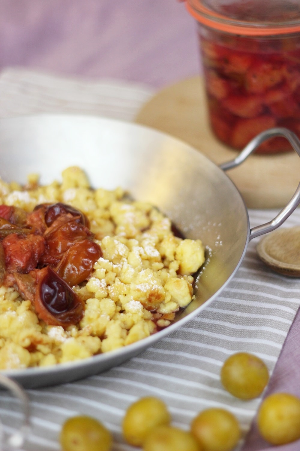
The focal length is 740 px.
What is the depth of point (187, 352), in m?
0.47
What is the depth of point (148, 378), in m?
0.45
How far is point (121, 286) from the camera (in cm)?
47.1
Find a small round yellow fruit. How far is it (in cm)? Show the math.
Location: (244, 375)
Endpoints: (224, 362), (263, 388)
Apparent size = √((263 − 224)² + (388 − 362)²) = 47 px
Actual size ≈ 2.7 cm
Depth = focal length × actual size / apparent size = 740 × 2.7 / 47 = 42.5 cm
